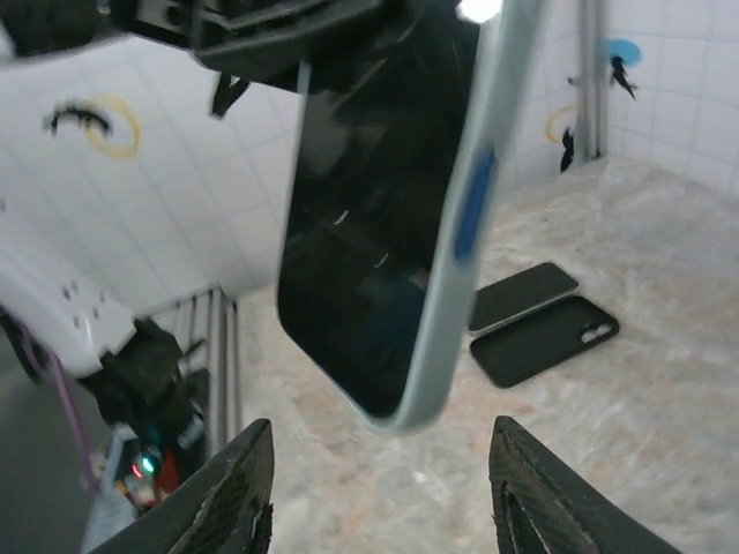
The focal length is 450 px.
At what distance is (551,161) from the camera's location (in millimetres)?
854

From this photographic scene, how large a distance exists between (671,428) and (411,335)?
1.281ft

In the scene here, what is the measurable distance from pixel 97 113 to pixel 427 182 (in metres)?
0.689

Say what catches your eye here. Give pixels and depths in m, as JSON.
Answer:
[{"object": "side button", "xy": [473, 202], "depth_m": 0.082}, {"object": "dark screen", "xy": [370, 219], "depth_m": 0.103}, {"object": "dark phone", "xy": [522, 296], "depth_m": 0.543}, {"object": "empty black case", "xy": [544, 341], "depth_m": 0.483}]

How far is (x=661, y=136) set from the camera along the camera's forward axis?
0.704 meters

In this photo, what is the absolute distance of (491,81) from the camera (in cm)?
7.5

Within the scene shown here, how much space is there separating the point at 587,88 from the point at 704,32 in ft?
0.680

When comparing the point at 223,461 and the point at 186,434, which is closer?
the point at 223,461

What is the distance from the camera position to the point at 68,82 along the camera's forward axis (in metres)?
0.588

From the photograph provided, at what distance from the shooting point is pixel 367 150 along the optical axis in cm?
10.4

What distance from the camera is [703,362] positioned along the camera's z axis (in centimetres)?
41.5

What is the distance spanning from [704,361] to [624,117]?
50.8 centimetres

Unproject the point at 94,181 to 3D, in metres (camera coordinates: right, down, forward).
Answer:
(-0.410, -0.140, 0.655)

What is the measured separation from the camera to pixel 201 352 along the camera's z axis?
64.7 centimetres

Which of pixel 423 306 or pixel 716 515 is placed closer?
pixel 423 306

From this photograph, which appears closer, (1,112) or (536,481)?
(536,481)

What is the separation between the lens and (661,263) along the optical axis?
53.8 cm

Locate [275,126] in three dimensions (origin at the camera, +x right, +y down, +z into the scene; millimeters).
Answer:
(-150, -231, 688)
